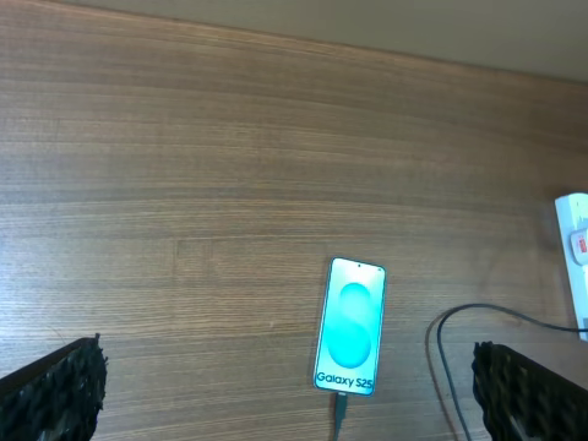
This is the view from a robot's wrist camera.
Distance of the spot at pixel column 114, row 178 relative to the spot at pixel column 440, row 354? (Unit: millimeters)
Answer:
Approximately 427 mm.
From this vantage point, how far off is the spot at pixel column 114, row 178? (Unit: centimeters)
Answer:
Approximately 43.4 cm.
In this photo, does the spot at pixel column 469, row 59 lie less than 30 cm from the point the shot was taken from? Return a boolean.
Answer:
False
